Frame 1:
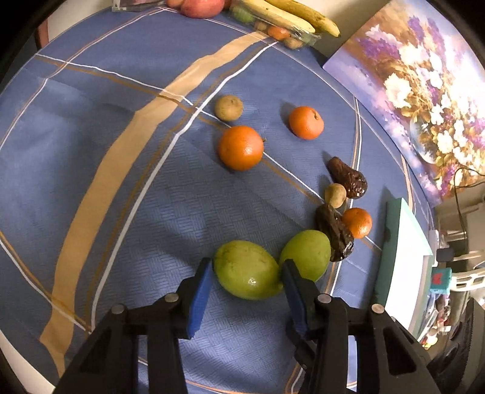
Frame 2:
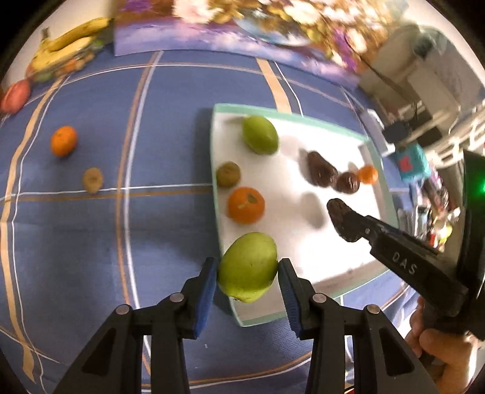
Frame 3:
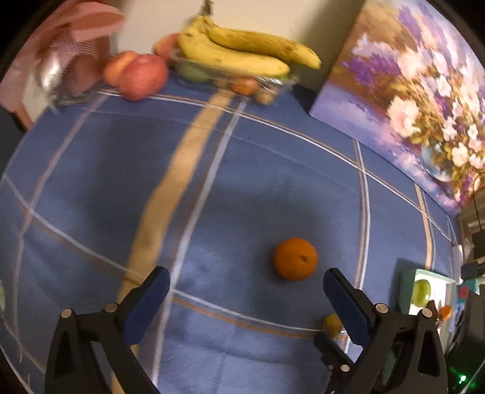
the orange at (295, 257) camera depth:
14.7 cm
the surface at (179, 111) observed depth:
21.0 cm
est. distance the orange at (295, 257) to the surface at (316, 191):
9.6 cm
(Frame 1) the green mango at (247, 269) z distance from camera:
10.7 cm
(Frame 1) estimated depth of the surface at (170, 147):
13.4 cm
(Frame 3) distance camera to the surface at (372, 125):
23.4 cm
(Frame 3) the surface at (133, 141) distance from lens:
18.2 cm
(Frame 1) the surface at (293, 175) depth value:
17.5 cm
